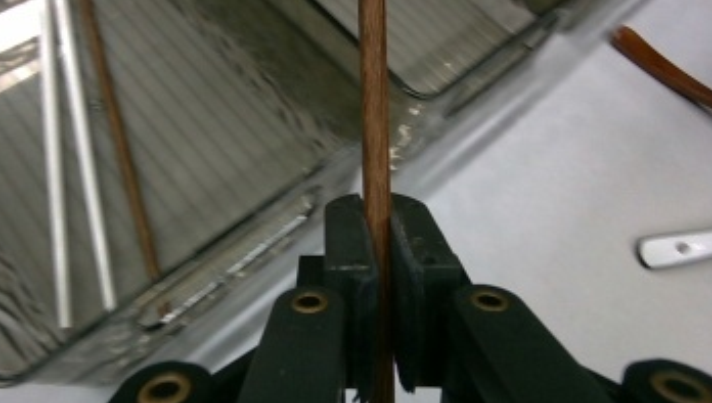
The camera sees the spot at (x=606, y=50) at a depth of 315 mm.
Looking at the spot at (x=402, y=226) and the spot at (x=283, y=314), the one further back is the spot at (x=402, y=226).
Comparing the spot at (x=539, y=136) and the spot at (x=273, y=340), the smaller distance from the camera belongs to the spot at (x=273, y=340).
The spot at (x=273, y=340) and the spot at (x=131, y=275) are 166 mm apart.
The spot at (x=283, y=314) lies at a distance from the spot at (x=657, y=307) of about 249 mm.
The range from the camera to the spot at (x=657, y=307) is 244 mm.
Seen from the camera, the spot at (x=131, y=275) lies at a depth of 199 mm.
